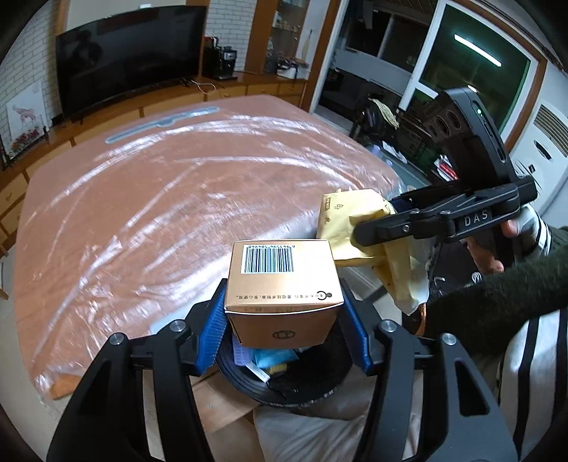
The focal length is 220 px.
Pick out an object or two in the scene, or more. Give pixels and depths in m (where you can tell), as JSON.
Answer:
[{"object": "TV", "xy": [128, 53]}, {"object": "bag", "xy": [339, 233], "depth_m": 0.157}, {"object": "gold cardboard box", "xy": [282, 284], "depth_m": 0.101}, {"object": "black trash bin", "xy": [284, 386]}, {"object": "white air conditioner", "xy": [547, 142]}, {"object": "large table", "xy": [159, 199], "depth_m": 0.241}]

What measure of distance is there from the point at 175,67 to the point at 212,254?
6.186 ft

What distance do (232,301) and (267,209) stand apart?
184 mm

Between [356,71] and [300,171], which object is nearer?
[300,171]

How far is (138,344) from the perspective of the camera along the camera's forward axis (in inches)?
2.49

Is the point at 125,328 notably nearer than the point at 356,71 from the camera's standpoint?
Yes

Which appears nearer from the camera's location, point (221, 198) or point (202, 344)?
point (202, 344)

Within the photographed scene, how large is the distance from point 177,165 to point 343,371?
1.317 ft

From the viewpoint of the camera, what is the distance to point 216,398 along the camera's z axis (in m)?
0.369

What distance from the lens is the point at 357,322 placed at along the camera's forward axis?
3.28 inches

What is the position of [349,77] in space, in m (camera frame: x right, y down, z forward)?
(1.118, -2.545, 2.797)

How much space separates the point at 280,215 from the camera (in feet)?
0.870

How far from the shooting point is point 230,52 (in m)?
1.440

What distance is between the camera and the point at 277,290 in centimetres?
9.8

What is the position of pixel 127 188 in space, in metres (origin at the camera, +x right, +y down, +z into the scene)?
(-0.210, -0.060, 0.241)

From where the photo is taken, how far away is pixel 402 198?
197 millimetres

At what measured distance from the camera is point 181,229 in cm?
22.2

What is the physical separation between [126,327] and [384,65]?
13.117ft
